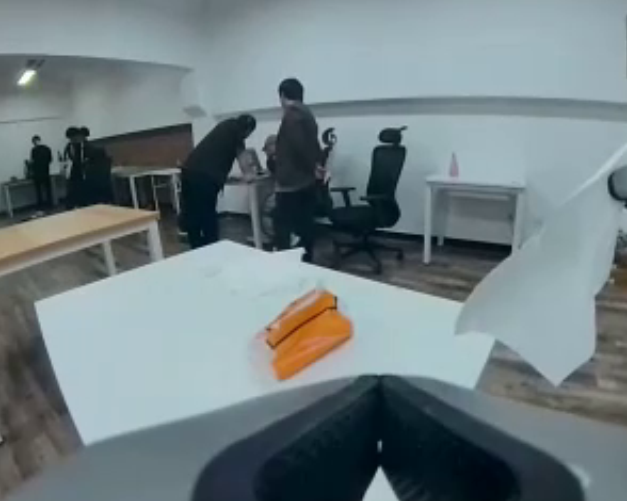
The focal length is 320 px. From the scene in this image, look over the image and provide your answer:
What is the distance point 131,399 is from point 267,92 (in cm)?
331.2

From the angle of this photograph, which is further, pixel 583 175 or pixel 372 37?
pixel 372 37

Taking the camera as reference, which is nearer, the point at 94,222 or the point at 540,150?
the point at 94,222

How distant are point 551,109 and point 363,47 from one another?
1.69 m

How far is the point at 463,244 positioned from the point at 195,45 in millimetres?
3679

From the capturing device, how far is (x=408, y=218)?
290.9 cm

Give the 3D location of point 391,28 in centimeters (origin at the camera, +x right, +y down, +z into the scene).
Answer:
(60.4, -188.8, 230.7)

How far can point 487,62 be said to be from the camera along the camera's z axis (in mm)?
2018

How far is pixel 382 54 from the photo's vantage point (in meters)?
2.43

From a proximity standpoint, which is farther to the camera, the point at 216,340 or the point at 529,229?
the point at 529,229

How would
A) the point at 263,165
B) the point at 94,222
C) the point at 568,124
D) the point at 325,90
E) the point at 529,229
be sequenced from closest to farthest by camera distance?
1. the point at 94,222
2. the point at 568,124
3. the point at 529,229
4. the point at 325,90
5. the point at 263,165

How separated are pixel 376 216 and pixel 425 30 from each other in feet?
5.28

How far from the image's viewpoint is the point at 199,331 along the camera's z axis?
56.9 centimetres

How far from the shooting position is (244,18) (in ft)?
9.85

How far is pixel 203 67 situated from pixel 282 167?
2360 mm

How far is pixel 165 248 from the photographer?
3.17 m

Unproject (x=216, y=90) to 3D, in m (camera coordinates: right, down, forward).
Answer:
(-1.180, -1.832, 3.502)

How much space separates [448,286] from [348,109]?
6.165 ft

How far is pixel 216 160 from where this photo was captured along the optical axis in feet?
8.16

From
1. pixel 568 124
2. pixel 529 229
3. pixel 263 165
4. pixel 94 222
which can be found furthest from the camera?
pixel 263 165

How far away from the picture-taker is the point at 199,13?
3210 millimetres

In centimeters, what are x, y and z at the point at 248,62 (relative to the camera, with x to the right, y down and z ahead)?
(-75.6, -198.8, 315.6)

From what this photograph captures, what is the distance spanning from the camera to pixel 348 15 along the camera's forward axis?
2.45 m
